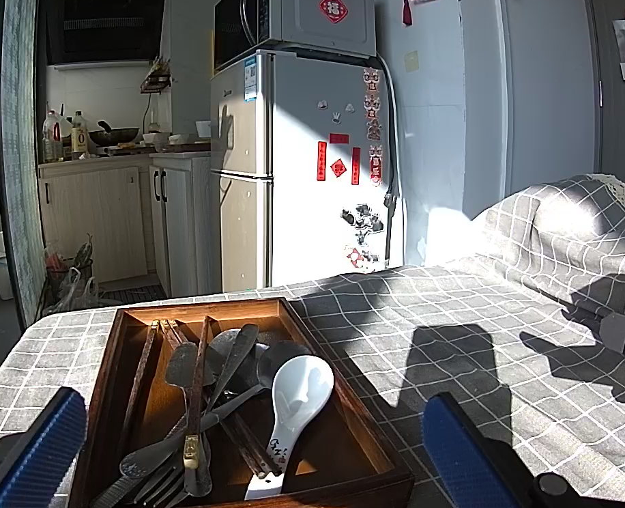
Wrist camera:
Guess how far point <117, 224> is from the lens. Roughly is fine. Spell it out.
seven feet
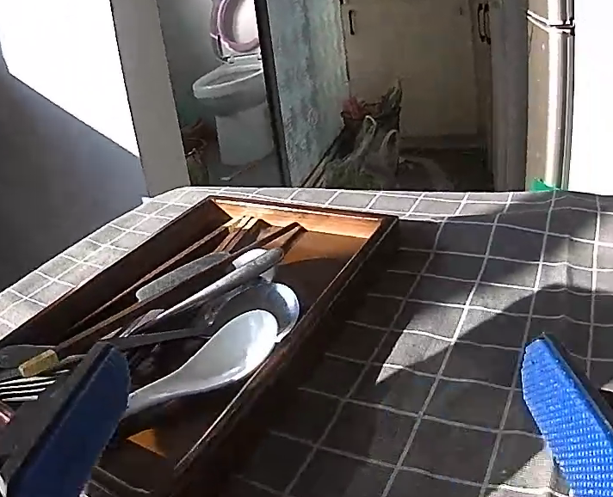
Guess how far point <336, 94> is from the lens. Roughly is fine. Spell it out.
seven feet
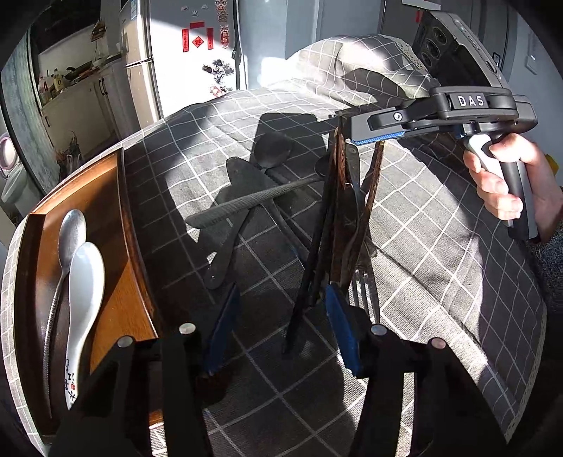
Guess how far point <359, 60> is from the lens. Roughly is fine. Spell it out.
one foot
